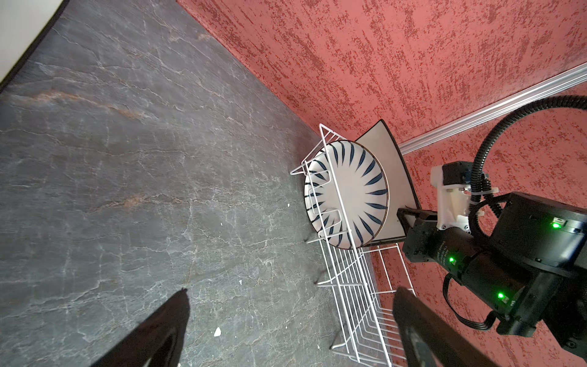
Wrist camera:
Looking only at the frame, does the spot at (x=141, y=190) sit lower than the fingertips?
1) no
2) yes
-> 1
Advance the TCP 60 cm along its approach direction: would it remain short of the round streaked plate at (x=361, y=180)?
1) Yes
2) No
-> 2
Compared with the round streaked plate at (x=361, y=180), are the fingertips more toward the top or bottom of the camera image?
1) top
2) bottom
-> 2
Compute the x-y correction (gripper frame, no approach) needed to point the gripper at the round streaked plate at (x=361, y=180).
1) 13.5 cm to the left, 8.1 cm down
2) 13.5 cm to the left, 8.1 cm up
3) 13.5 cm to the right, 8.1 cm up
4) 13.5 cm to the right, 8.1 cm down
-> 4
